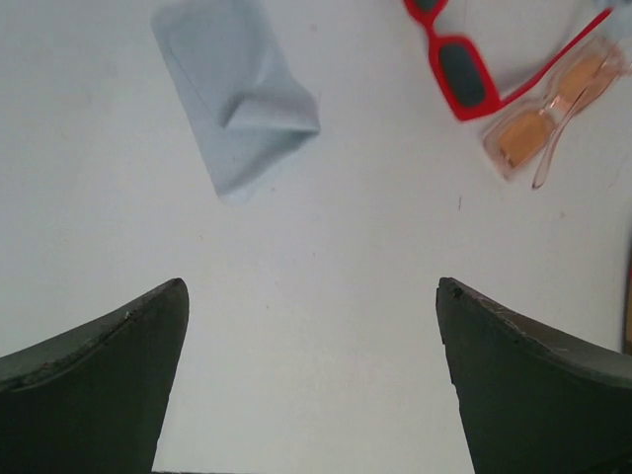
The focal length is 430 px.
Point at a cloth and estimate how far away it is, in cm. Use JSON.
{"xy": [251, 109], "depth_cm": 29.1}
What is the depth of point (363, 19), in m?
0.309
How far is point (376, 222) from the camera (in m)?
0.328
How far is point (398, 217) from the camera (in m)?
0.332
